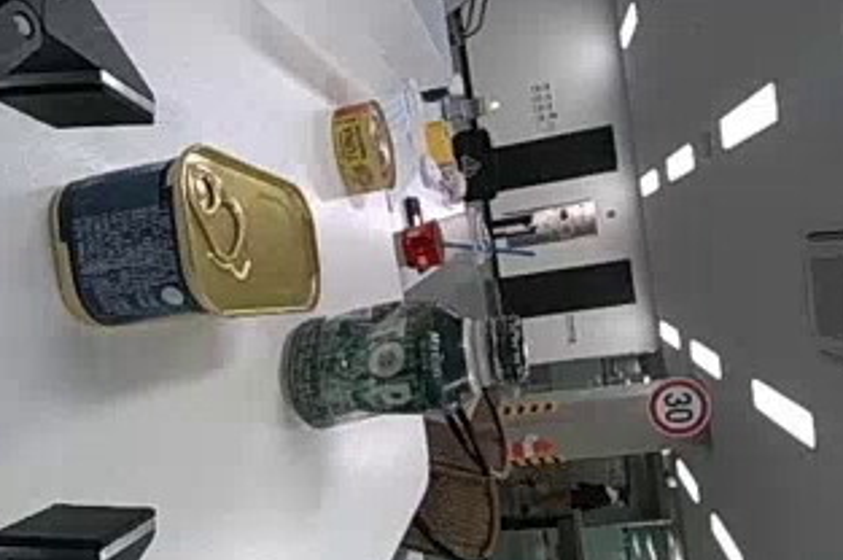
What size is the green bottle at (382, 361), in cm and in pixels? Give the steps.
True size ≈ 13.3 cm
Endpoints: (284, 376), (524, 340)
Size in pixels = √((524 − 284)² + (376 − 340)²) = 243 px
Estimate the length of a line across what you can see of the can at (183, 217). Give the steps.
True size ≈ 4.8 cm
Endpoints: (179, 158), (190, 314)
Size in pixels = √((190 − 179)² + (314 − 158)²) = 156 px
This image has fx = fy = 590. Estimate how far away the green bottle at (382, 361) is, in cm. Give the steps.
Depth = focal length × true size ÷ size in pixels = 590 × 13.3 ÷ 243 = 32.3 cm
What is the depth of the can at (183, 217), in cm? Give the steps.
Depth = focal length × true size ÷ size in pixels = 590 × 4.8 ÷ 156 = 18.2 cm
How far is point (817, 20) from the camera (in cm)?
345.2
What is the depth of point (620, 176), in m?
8.897
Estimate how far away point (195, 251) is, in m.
0.176
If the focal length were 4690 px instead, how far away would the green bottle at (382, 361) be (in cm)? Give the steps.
Depth = focal length × true size ÷ size in pixels = 4690 × 13.3 ÷ 243 = 256.7 cm
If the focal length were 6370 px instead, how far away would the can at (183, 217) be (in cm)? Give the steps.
Depth = focal length × true size ÷ size in pixels = 6370 × 4.8 ÷ 156 = 196.0 cm
